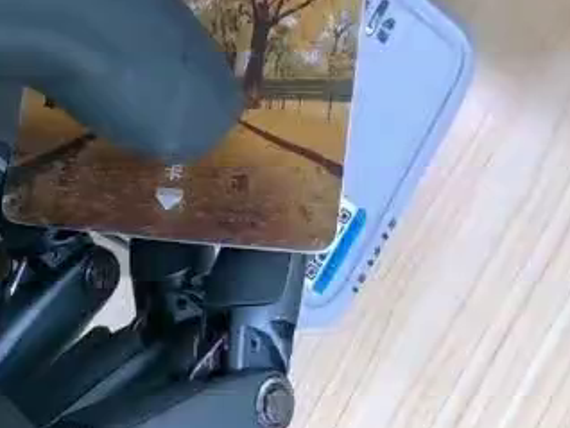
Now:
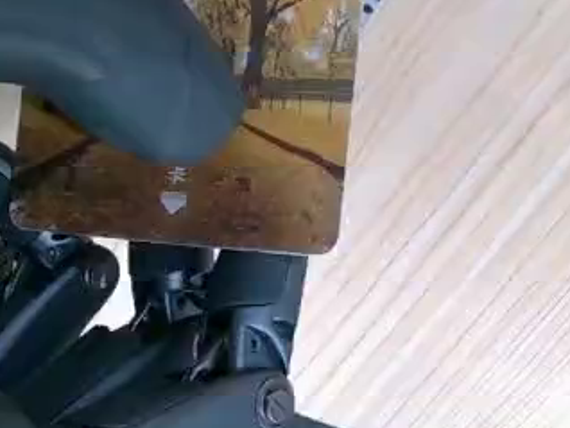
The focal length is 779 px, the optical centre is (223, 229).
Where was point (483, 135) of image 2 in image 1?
[465, 348]
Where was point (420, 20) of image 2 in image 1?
[406, 250]
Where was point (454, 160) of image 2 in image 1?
[444, 373]
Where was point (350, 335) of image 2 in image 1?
out of view
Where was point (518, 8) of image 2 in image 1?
[481, 237]
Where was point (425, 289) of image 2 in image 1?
out of view
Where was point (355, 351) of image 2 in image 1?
out of view
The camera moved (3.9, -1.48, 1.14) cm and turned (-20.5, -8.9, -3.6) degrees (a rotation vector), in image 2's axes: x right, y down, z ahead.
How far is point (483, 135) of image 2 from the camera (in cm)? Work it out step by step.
Same point in image 1: (465, 348)
Lens distortion: small
Without the rotation = (465, 348) rotated by (20.5, 8.9, 3.6) degrees = (609, 85)
Shift in x = 609 - 483 = 126 px
Pixels from centre = 609 - 223 = 386 px
Depth = (focal length × move right - pixels from centre × move ahead) / shift = (779 × 3.9 - 386 × 1.14) / 126 = (3038.1 - 440.04) / 126 = 2598.06 / 126 = 20.6 cm
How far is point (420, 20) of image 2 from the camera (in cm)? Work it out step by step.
Same point in image 1: (406, 250)
Lens distortion: small
Without the rotation = (406, 250) rotated by (20.5, 8.9, 3.6) degrees = (563, -28)
Shift in x = 563 - 420 = 143 px
Pixels from centre = 563 - 223 = 340 px
Depth = (focal length × move right - pixels from centre × move ahead) / shift = (779 × 3.9 - 340 × 1.14) / 143 = (3038.1 - 387.6) / 143 = 2650.5 / 143 = 18.5 cm
